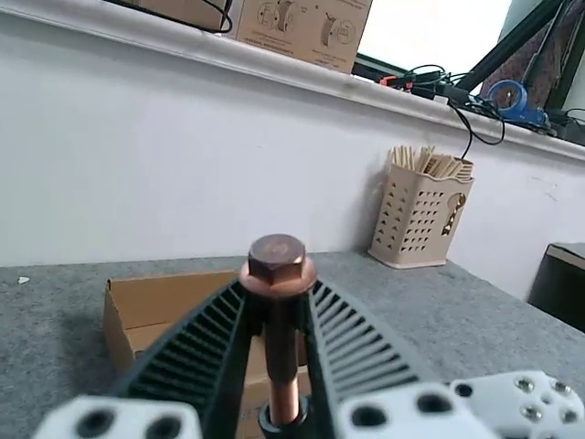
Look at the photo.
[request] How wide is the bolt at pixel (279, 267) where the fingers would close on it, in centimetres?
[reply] 1.5 cm
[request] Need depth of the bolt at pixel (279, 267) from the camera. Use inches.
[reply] 4.3 in
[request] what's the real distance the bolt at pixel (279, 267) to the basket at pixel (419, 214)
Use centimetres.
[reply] 58.8 cm
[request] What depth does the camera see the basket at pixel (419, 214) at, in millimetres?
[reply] 661 mm
